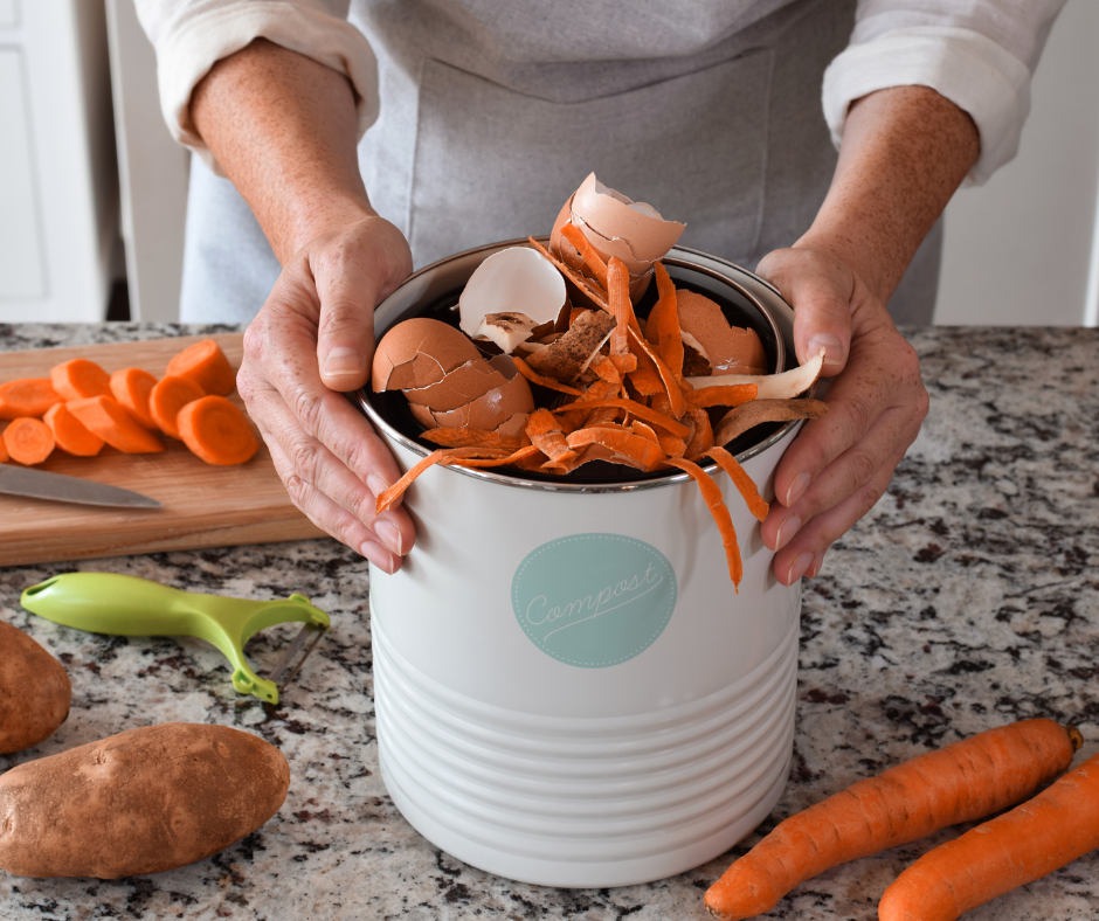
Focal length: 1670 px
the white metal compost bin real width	6.2 inches
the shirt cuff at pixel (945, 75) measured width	4.1 inches
